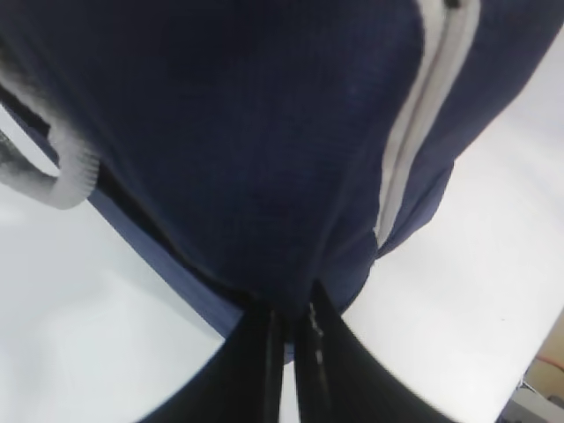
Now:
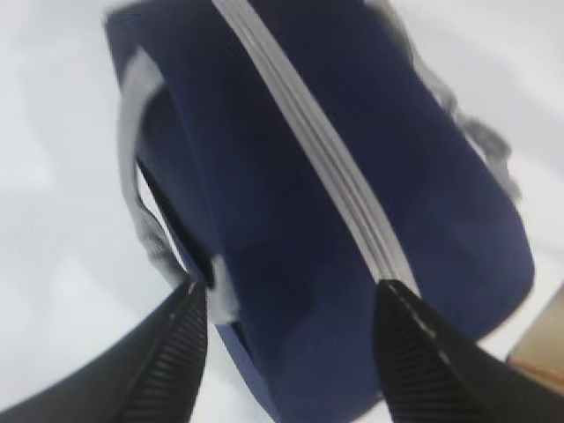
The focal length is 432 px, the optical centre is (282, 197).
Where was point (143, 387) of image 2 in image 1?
on the gripper
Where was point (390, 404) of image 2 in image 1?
on the gripper
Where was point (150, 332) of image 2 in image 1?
on the gripper
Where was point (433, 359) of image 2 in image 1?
on the gripper
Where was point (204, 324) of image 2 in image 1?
on the gripper
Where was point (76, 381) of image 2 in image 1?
on the gripper
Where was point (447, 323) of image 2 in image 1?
on the gripper
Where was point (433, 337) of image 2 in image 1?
on the gripper
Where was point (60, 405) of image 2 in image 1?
on the gripper
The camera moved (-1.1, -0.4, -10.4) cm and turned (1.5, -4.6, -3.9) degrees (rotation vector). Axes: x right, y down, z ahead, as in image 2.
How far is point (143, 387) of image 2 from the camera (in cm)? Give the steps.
Same point in image 1: it moves with the camera, so can't triangulate
Depth by eye ≈ 7.2 cm
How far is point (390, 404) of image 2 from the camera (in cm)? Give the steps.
Same point in image 1: it moves with the camera, so can't triangulate
Depth by eye ≈ 10.5 cm
